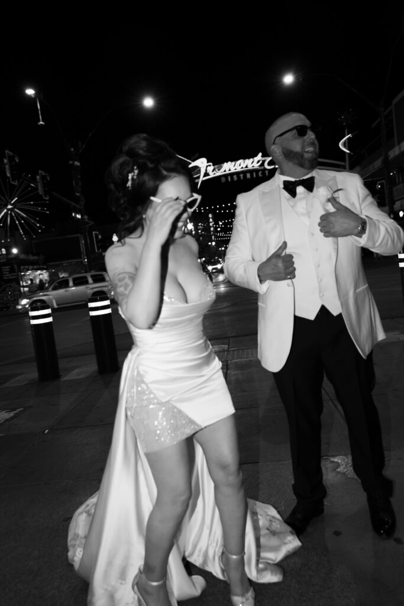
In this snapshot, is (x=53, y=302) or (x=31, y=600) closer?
(x=31, y=600)

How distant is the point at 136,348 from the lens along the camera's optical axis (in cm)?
217

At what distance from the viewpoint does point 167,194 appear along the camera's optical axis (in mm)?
2025

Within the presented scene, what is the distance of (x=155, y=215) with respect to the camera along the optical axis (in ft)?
6.14

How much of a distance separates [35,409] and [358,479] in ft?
13.0

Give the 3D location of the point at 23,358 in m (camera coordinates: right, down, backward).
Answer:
(-3.59, 1.11, -10.10)

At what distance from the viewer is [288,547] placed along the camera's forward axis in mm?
2533

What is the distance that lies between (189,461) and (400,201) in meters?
43.4

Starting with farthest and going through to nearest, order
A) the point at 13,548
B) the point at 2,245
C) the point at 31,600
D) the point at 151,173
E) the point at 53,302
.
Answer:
the point at 2,245, the point at 53,302, the point at 13,548, the point at 31,600, the point at 151,173

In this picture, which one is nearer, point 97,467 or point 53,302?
point 97,467

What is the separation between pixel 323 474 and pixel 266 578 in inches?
44.3

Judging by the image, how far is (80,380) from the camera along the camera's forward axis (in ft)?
23.3

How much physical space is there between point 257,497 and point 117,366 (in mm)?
4578

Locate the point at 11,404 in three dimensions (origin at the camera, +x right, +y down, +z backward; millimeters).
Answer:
(-2385, 1270, -6273)

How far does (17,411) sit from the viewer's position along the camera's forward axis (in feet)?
19.3

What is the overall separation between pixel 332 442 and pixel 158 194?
264 cm

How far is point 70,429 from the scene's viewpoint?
4945mm

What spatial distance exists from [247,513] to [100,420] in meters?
3.14

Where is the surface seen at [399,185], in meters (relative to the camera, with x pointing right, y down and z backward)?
(15.98, -9.50, -40.53)

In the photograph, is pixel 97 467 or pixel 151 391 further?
pixel 97 467

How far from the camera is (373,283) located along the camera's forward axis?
15.5m

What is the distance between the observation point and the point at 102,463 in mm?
3971

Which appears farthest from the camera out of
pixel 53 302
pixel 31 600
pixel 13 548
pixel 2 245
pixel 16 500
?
pixel 2 245
